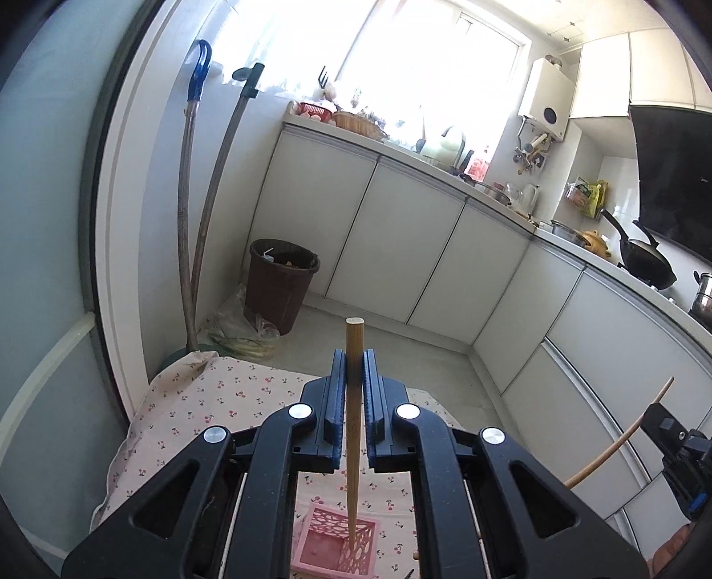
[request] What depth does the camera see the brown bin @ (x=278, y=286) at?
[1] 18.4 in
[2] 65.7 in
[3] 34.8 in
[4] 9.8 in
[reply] 3
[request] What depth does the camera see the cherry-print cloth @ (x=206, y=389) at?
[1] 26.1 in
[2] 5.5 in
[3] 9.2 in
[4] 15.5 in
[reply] 4
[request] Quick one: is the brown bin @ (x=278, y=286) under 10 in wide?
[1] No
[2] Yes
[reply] 2
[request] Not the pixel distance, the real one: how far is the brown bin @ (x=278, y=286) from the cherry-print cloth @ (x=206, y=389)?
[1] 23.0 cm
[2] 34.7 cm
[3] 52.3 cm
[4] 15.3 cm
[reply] 3
